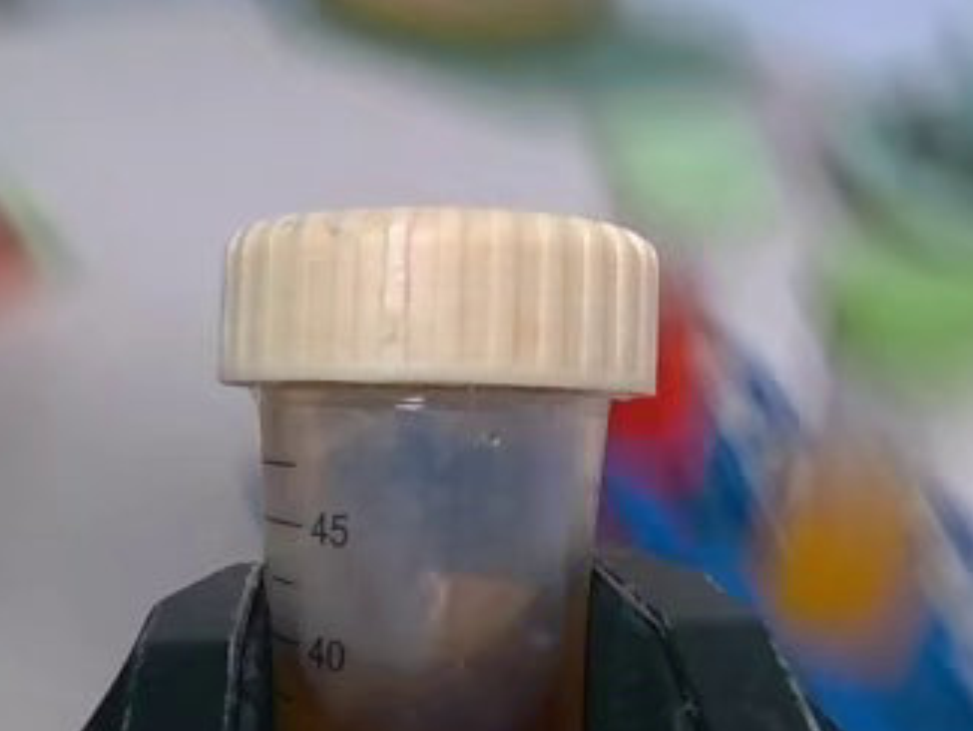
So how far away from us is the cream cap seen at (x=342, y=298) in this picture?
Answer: about 8.3 cm
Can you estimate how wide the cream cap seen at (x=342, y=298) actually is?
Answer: about 1.2 cm
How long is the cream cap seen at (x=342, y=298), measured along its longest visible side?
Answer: about 3.3 cm
